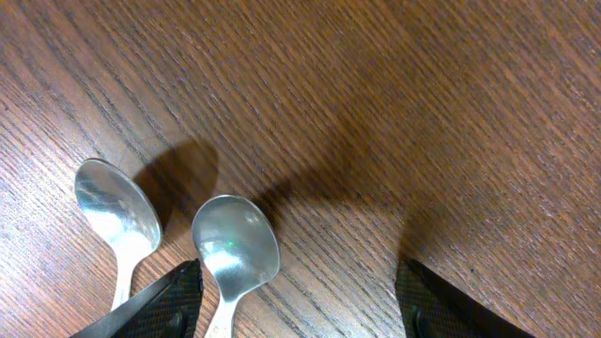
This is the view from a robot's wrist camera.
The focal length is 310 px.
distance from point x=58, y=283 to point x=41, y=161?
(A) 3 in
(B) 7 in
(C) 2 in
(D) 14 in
(C)
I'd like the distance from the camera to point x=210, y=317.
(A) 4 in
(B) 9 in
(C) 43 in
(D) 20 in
(A)
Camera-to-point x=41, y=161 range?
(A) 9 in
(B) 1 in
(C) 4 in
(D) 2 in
(C)
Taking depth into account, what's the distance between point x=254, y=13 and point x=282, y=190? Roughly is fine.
2 in
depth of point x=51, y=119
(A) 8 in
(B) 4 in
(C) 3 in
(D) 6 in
(B)
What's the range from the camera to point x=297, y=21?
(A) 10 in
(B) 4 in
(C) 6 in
(B)
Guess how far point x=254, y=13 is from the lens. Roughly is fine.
4 in
